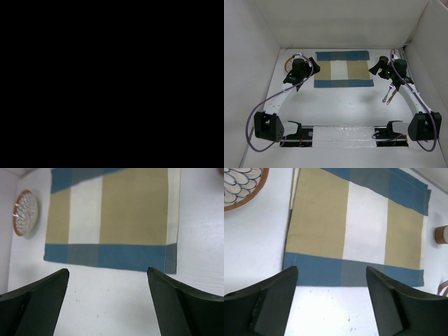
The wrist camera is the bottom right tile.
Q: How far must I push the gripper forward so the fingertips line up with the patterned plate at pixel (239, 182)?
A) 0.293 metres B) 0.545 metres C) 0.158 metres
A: C
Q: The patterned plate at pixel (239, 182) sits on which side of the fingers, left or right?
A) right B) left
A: B
